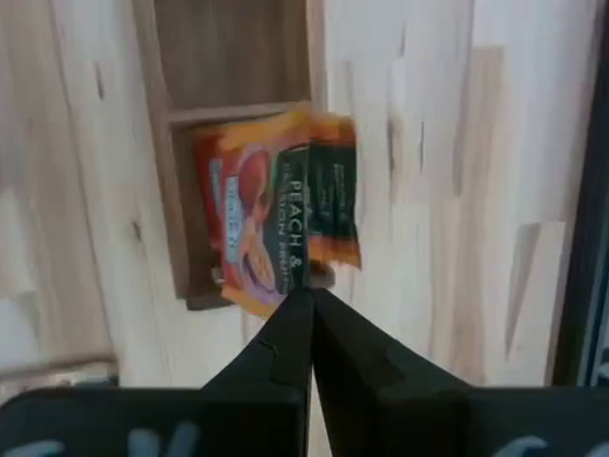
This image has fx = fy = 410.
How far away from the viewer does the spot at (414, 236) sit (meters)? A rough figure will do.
I'd say 0.28 m.
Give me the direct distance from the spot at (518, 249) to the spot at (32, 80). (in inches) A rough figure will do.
approx 12 in
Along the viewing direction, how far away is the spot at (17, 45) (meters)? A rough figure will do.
0.19 m or so.
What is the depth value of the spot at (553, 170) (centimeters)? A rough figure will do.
It's about 30 cm away.
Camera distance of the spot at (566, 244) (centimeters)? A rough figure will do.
I'd say 31 cm.
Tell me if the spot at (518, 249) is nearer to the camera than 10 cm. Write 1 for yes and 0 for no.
0
